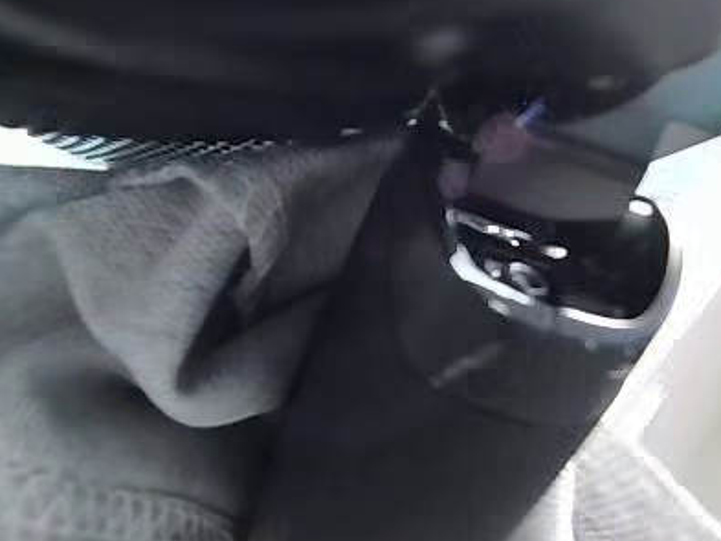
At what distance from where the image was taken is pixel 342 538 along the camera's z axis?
0.07m

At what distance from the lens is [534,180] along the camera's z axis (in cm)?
6.6

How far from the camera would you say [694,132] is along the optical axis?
67 mm

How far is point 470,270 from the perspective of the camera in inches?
2.33

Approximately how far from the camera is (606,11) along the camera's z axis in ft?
0.18

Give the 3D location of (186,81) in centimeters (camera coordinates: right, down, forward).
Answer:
(-1.9, -2.1, 6.0)

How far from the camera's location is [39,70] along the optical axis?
0.06 meters

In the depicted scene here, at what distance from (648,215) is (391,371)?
3.7 cm

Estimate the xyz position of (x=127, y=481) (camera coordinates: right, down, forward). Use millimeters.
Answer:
(-32, 29, 74)

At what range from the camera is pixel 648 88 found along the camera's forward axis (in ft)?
0.21

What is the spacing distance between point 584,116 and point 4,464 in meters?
0.09

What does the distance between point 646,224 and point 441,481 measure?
0.131ft

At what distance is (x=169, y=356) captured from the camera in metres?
0.07

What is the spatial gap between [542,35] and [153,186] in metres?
0.05

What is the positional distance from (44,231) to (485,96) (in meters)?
0.06

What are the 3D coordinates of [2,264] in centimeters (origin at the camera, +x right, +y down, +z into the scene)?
(-4.8, -0.1, 7.1)

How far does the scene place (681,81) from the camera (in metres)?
0.07
